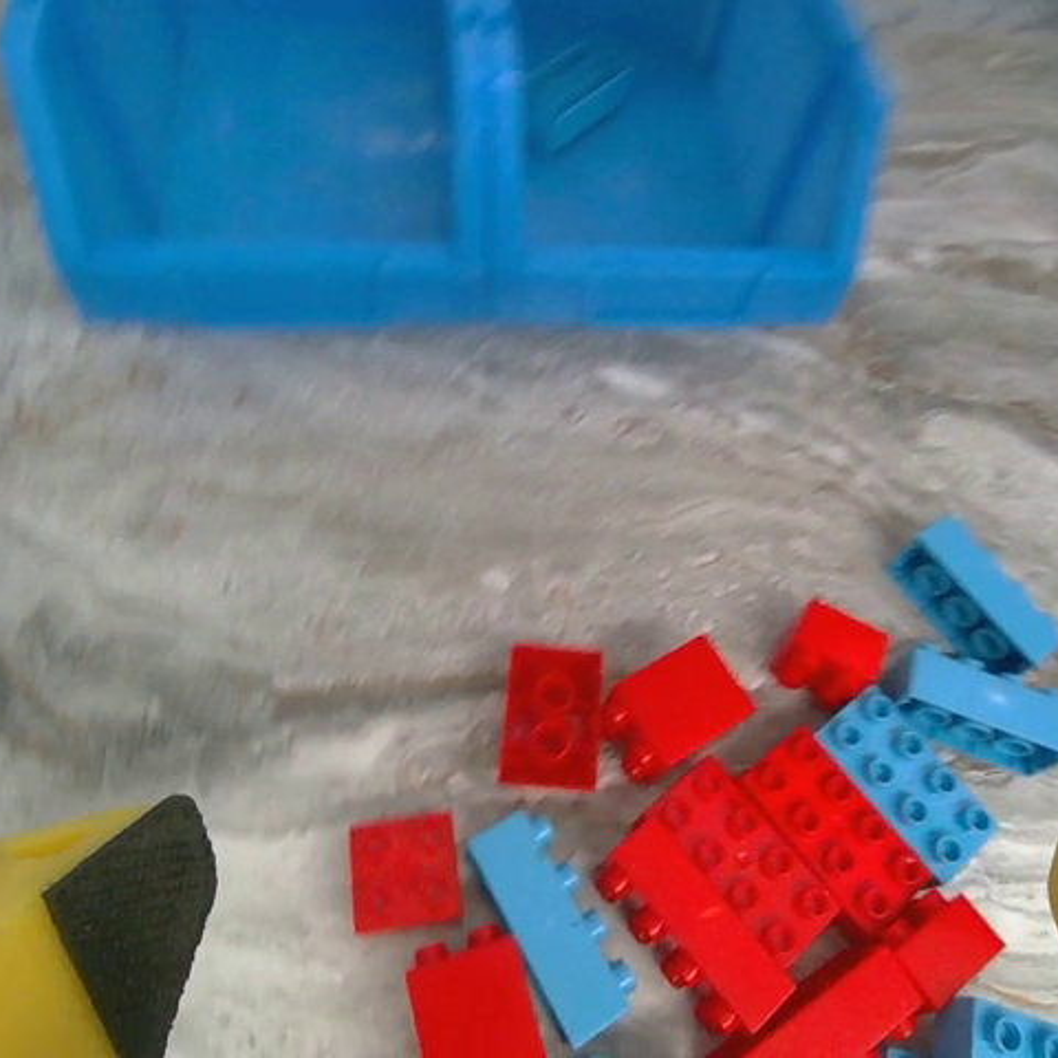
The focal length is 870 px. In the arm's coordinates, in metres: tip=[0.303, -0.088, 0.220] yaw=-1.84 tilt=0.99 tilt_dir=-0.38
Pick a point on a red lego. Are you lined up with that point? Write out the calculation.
Red lego: pixel (552, 684)
Spot straight below the gripper: (527, 966)
Offset right in the image ≈ 0.005 m
Offset up in the image ≈ 0.086 m
Image right, in the arm's axes = (cos(yaw), sin(yaw)) = (cos(-1.84), sin(-1.84)) = (-0.266, -0.964)
Image up, in the arm's axes = (-sin(yaw), cos(yaw)) = (0.964, -0.266)
Move = offset right × image right + offset up × image up = 0.005 × (-0.266, -0.964) + 0.086 × (0.964, -0.266) = (0.082, -0.028) m
Target = tip + move = (0.303, -0.088) + (0.082, -0.028) = (0.385, -0.116) m
Length of the move = √(0.082² + (-0.028)²) = 0.087 m
Lined up (within 0.02 m)? 0.087 ≥ 0.02, so no
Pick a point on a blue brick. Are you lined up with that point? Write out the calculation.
Blue brick: pixel (583, 986)
Spot straight below the gripper: (527, 966)
Offset right in the image ≈ 0.016 m
Offset up in the image ≈ -0.005 m
Image right, in the arm's axes = (cos(yaw), sin(yaw)) = (cos(-1.84), sin(-1.84)) = (-0.266, -0.964)
Image up, in the arm's axes = (-sin(yaw), cos(yaw)) = (0.964, -0.266)
Move = offset right × image right + offset up × image up = 0.016 × (-0.266, -0.964) + (-0.005) × (0.964, -0.266) = (-0.009, -0.014) m
Target = tip + move = (0.303, -0.088) + (-0.009, -0.014) = (0.294, -0.102) m
Length of the move = √((-0.009)² + (-0.014)²) = 0.017 m
Lined up (within 0.02 m)? 0.017 < 0.02, so yes
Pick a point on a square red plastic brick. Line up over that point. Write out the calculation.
Square red plastic brick: pixel (406, 887)
Spot straight below the gripper: (527, 966)
Offset right in the image ≈ -0.036 m
Offset up in the image ≈ 0.022 m
Image right, in the arm's axes = (cos(yaw), sin(yaw)) = (cos(-1.84), sin(-1.84)) = (-0.266, -0.964)
Image up, in the arm's axes = (-sin(yaw), cos(yaw)) = (0.964, -0.266)
Move = offset right × image right + offset up × image up = -0.036 × (-0.266, -0.964) + 0.022 × (0.964, -0.266) = (0.031, 0.029) m
Target = tip + move = (0.303, -0.088) + (0.031, 0.029) = (0.334, -0.059) m
Length of the move = √(0.031² + 0.029²) = 0.042 m
Lined up to begin with (within 0.02 m)? 0.042 ≥ 0.02, so no
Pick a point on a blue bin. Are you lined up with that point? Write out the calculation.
Blue bin: pixel (250, 164)
Spot straight below the gripper: (527, 966)
Offset right in the image ≈ -0.146 m
Offset up in the image ≈ 0.338 m
Image right, in the arm's axes = (cos(yaw), sin(yaw)) = (cos(-1.84), sin(-1.84)) = (-0.266, -0.964)
Image up, in the arm's axes = (-sin(yaw), cos(yaw)) = (0.964, -0.266)
Move = offset right × image right + offset up × image up = -0.146 × (-0.266, -0.964) + 0.338 × (0.964, -0.266) = (0.365, 0.051) m
Target = tip + move = (0.303, -0.088) + (0.365, 0.051) = (0.668, -0.037) m
Length of the move = √(0.365² + 0.051²) = 0.369 m
Lined up (within 0.02 m)? 0.369 ≥ 0.02, so no
